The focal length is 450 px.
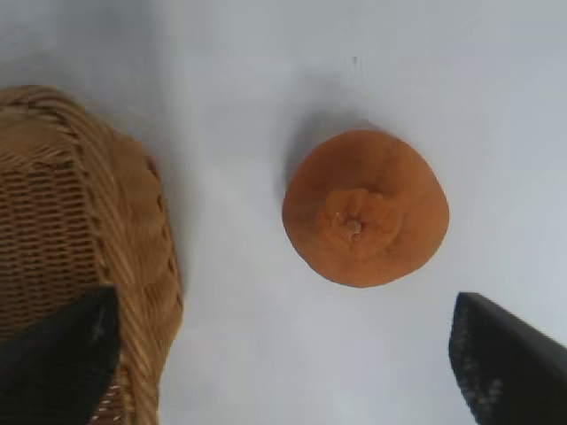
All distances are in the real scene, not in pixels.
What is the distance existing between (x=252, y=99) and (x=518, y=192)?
0.494 ft

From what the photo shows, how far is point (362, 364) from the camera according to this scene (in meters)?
0.27

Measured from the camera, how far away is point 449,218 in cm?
24.1

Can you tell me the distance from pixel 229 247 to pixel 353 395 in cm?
11.3

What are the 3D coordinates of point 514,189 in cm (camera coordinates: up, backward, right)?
(0.7, -23.6, 11.7)

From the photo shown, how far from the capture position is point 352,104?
24.9cm

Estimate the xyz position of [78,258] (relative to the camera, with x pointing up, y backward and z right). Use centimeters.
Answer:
(-3.5, -29.1, -13.2)

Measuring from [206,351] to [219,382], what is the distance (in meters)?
0.02

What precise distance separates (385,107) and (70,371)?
0.651 ft

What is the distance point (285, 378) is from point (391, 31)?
0.21 m

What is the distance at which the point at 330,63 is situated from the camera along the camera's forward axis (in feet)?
0.82

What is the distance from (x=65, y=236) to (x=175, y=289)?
81 mm

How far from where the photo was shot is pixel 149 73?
27.2 cm

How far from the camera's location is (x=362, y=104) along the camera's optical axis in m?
0.25

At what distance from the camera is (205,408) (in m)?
0.29

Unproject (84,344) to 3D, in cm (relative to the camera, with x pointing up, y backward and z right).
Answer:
(-3.1, -10.2, -4.5)

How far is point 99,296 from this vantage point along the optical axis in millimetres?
109

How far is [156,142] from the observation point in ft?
0.90
